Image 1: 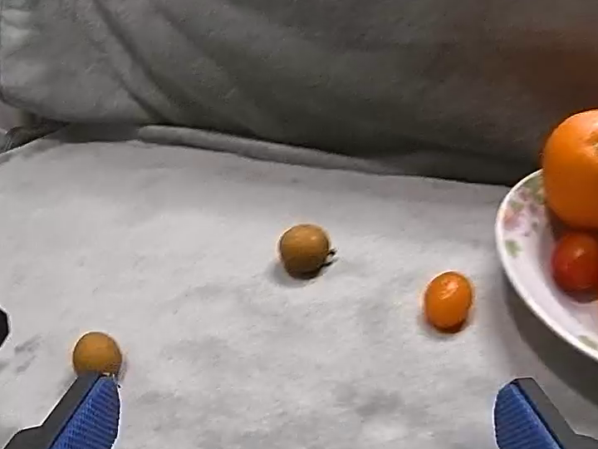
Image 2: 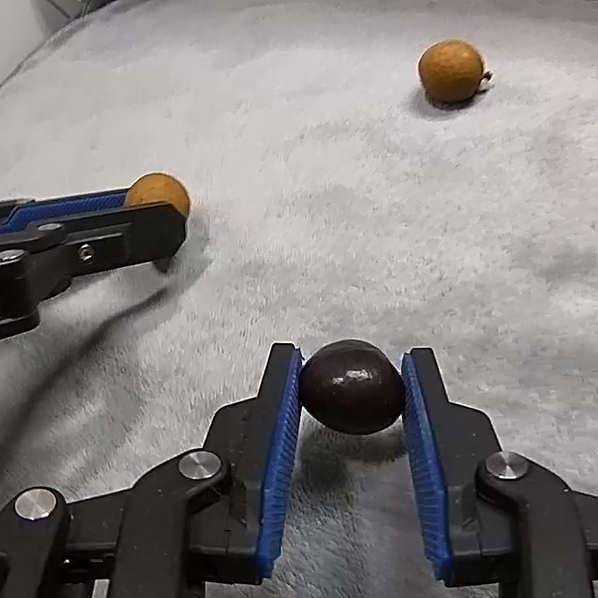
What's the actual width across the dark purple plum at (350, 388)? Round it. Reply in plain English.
A grasp on the dark purple plum at (350, 388) requires a jaw opening of about 2 cm.

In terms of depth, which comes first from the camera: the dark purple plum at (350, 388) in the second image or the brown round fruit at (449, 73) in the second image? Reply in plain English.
Looking at the dark purple plum at (350, 388) in the second image and the brown round fruit at (449, 73) in the second image, what sits nearer the lens is the dark purple plum.

